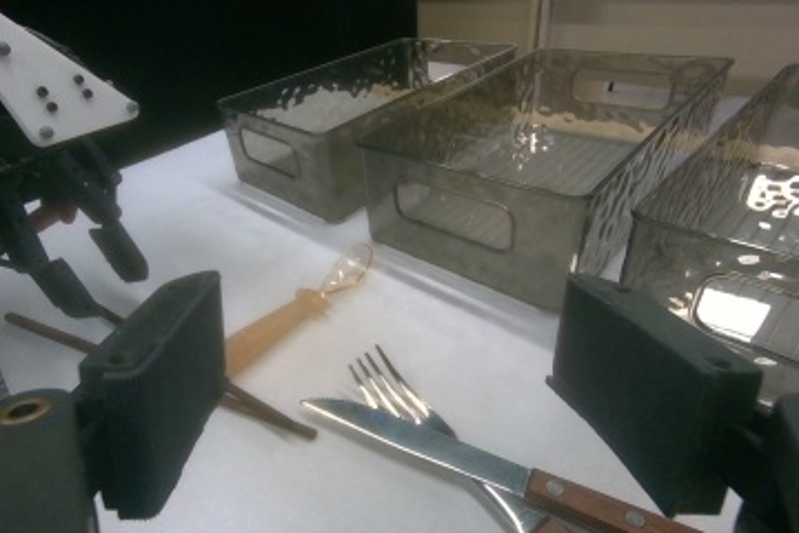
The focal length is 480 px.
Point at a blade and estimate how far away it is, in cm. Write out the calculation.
Location: (420, 440)
Opposite edges: (317, 400), (527, 484)
Span in pixels = √((527 - 317)² + (484 - 400)²) = 226 px
Actual span ≈ 10.0 cm
Distance from the camera = focal length × actual span / span in pixels = 480 × 10.0 / 226 = 21.2 cm
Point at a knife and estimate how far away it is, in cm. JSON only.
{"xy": [569, 500], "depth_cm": 17.8}
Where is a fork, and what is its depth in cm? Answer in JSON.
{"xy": [387, 391], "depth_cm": 24.6}
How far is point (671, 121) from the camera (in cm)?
28.9
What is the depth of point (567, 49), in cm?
43.9
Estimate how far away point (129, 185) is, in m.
0.505
